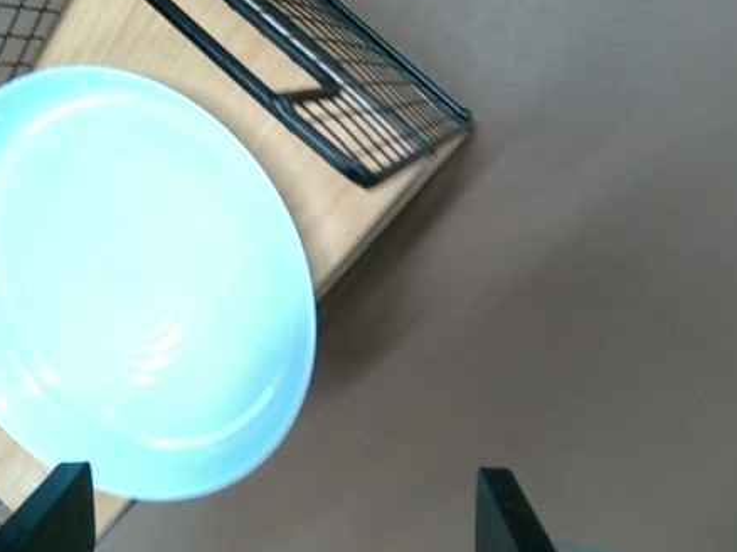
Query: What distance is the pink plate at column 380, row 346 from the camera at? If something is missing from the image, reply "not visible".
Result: not visible
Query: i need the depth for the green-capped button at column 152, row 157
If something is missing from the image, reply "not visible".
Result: not visible
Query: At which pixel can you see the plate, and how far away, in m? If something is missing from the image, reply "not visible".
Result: column 120, row 281, 0.274 m
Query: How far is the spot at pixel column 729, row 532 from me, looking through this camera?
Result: 0.414 m
